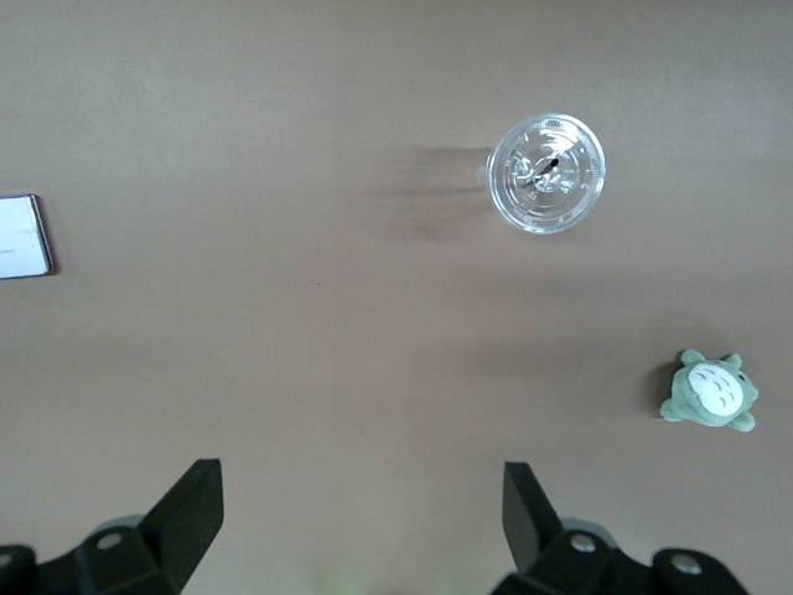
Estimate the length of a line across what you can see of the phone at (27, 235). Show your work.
Physical span ≈ 8.9 cm
Opposite edges: (27, 193), (27, 277)
Span in pixels = 277 − 193 = 84 px
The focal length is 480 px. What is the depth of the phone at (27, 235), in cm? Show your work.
Depth = focal length × physical span ÷ span in pixels = 480 × 8.9 ÷ 84 = 50.9 cm
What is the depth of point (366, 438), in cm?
60.8
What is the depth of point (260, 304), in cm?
55.8
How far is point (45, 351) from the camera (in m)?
0.559
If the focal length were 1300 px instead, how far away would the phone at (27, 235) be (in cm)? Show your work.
Depth = focal length × physical span ÷ span in pixels = 1300 × 8.9 ÷ 84 = 137.7 cm
